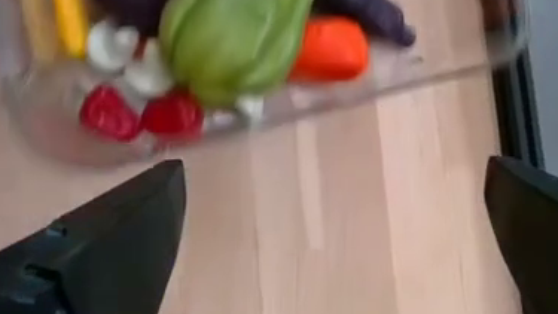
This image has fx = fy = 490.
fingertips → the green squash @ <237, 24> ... 14.5 centimetres.
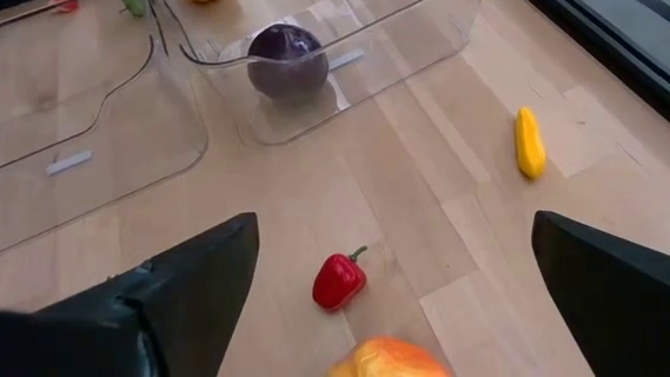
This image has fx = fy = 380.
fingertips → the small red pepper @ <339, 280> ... 14.6 centimetres.
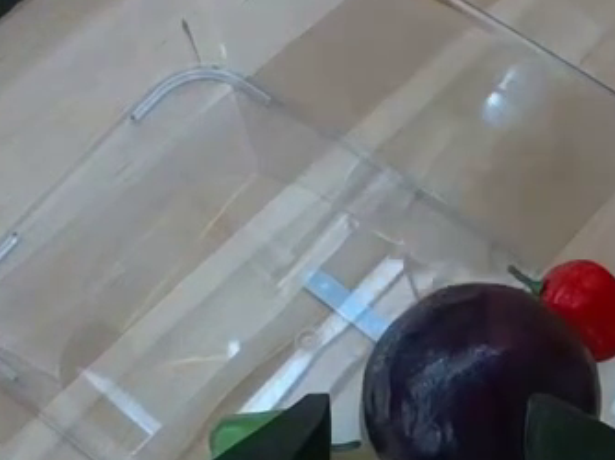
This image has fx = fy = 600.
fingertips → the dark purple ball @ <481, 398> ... 4.1 centimetres.
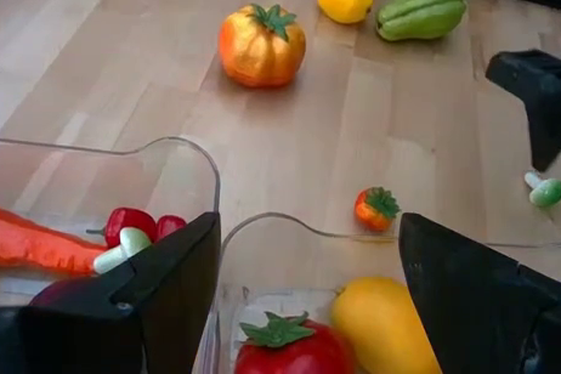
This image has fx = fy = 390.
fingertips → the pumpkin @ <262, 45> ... 26.2 centimetres.
